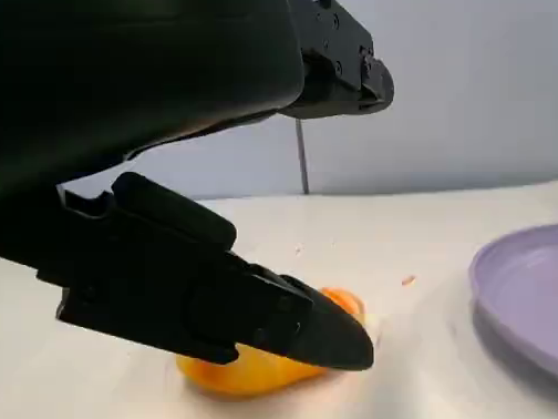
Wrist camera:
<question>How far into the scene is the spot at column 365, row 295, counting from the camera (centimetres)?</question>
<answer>Approximately 30.4 cm</answer>
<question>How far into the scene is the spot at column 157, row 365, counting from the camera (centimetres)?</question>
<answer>Approximately 25.5 cm</answer>
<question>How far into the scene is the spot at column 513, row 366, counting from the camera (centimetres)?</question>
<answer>Approximately 21.1 cm</answer>
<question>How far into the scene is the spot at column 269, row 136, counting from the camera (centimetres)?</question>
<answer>Approximately 56.8 cm</answer>
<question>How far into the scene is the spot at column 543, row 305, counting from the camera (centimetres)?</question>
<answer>Approximately 25.1 cm</answer>
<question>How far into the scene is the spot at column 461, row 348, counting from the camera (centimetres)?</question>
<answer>Approximately 23.1 cm</answer>
